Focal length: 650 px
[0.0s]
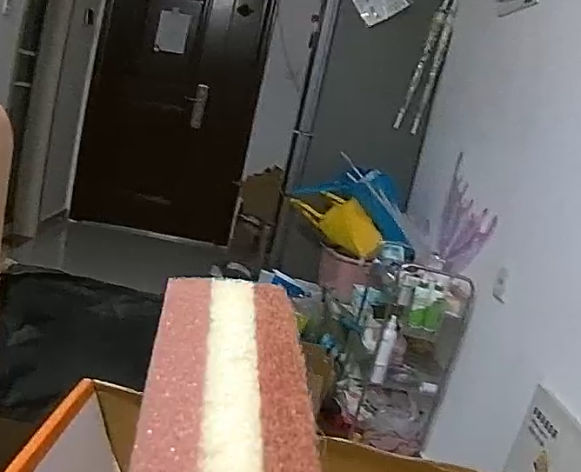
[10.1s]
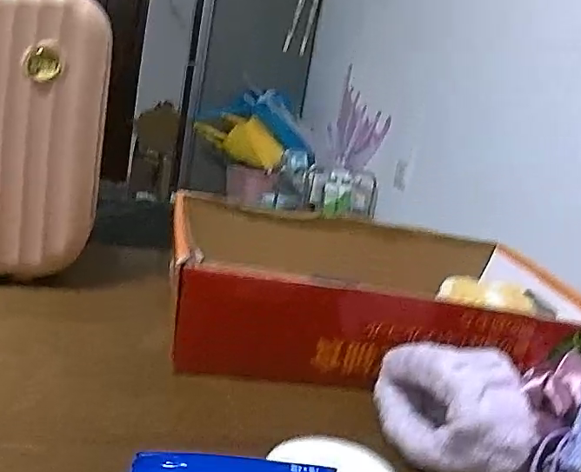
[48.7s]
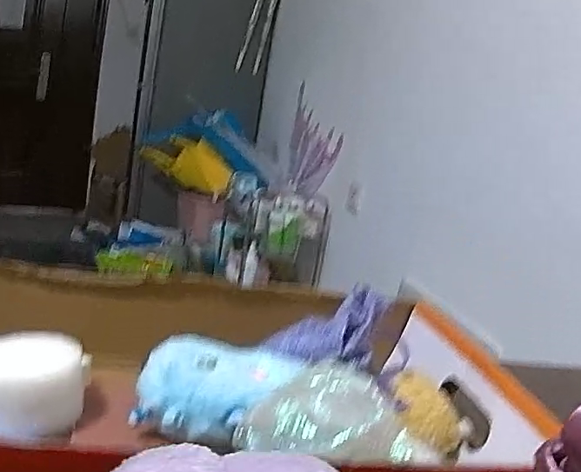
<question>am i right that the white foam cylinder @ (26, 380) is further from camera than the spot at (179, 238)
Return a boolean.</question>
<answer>false</answer>
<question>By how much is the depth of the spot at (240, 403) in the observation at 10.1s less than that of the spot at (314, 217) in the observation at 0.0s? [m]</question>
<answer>2.24 metres</answer>
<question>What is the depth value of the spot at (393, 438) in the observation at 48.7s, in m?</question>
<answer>0.24 metres</answer>
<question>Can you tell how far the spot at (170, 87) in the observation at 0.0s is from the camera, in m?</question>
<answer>4.45 metres</answer>
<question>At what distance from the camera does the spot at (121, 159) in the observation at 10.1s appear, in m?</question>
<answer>4.70 metres</answer>
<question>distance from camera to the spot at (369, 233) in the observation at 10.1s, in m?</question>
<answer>0.62 metres</answer>
